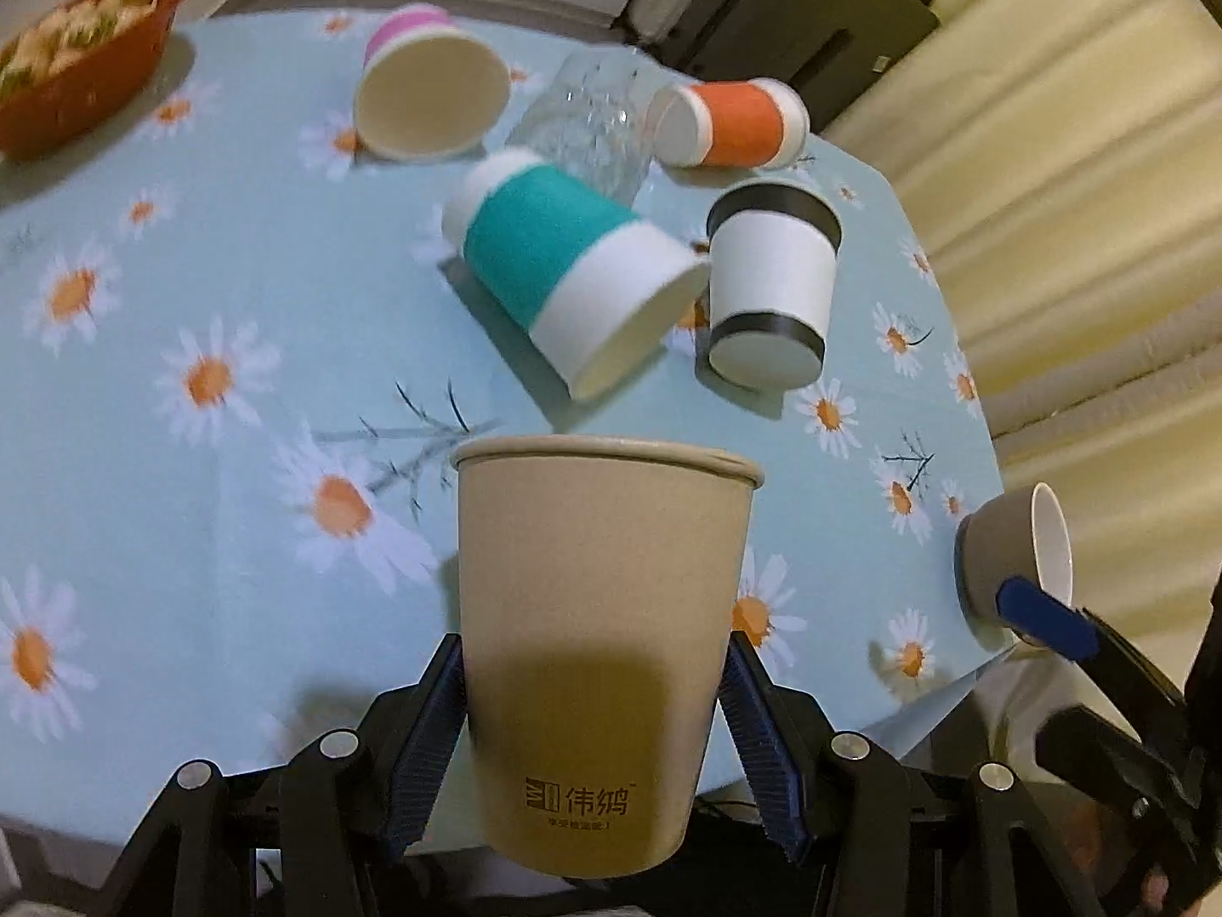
Operator: depth from camera for the beige mug at (1019, 532)
(Unit: metres) No need to be exact.
Robot: 0.25
Operator: I'd like to know the width of the brown paper cup at (598, 552). (Unit: metres) No need to be exact.
Robot: 0.05
Operator: How far is the teal-banded cup at (593, 279) from where the picture was taken? (Unit: metres) No need to be exact.
Robot: 0.16
Operator: Which is closer to the camera if you compare the pink cup at (433, 88) and the brown paper cup at (598, 552)?
Robot: brown paper cup
